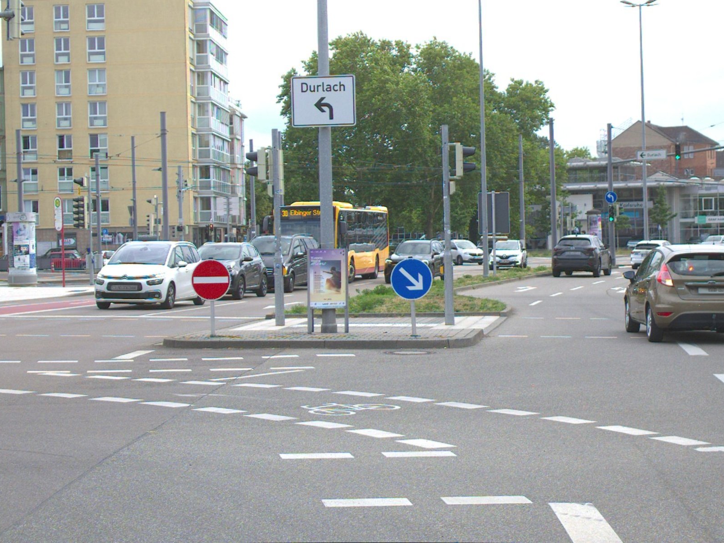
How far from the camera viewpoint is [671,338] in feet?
73.6

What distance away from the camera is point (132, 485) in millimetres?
9558

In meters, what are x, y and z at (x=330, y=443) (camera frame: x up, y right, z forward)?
(-1.27, -0.24, 11.57)

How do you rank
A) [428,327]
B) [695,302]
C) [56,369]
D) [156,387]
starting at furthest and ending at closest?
1. [428,327]
2. [695,302]
3. [56,369]
4. [156,387]

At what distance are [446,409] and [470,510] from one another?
5.18m

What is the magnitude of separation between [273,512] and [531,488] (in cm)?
175

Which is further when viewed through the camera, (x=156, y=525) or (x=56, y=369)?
(x=56, y=369)

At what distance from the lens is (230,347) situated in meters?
21.8

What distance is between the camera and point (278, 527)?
27.0ft

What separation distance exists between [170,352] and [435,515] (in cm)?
1292

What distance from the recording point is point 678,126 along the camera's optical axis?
3063 inches

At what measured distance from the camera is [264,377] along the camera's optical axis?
17253 mm

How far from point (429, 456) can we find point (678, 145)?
6898cm

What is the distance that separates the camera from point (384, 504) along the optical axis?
8.91 meters

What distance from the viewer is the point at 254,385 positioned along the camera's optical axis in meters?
16.1

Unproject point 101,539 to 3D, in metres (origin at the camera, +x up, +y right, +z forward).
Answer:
(-1.36, -1.33, 7.91)

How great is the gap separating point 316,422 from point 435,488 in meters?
3.64

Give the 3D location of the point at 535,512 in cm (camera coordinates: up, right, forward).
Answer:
(-135, 98, 877)

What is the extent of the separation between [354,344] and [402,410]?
7821mm

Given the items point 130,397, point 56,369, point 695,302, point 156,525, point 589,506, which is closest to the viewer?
point 156,525

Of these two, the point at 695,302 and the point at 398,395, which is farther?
the point at 695,302

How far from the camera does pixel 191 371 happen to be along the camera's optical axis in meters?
18.0
